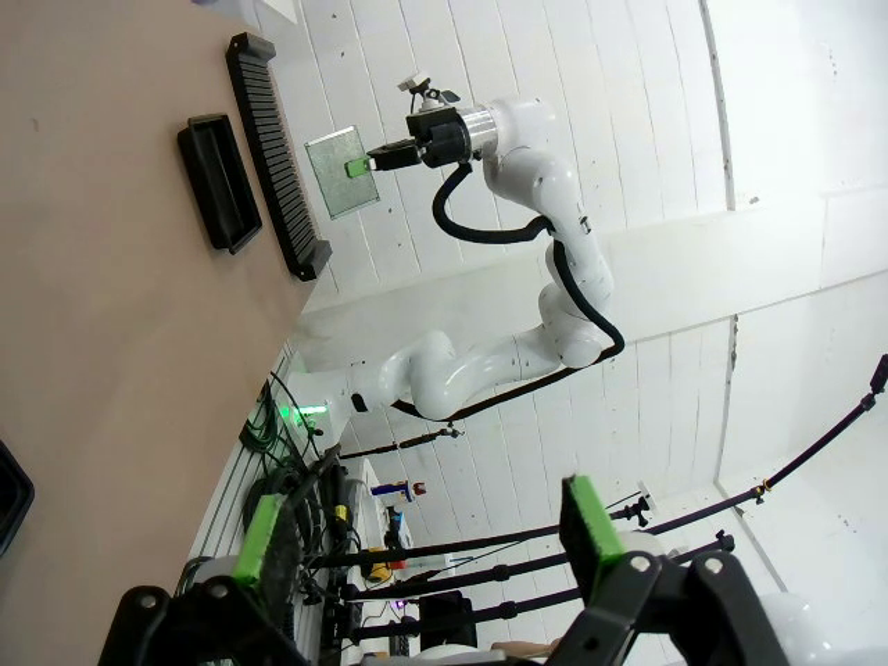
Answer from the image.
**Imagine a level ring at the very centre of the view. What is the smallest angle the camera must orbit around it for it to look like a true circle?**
Approximately 87°.

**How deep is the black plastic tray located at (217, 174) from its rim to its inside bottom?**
Approximately 0.023 meters.

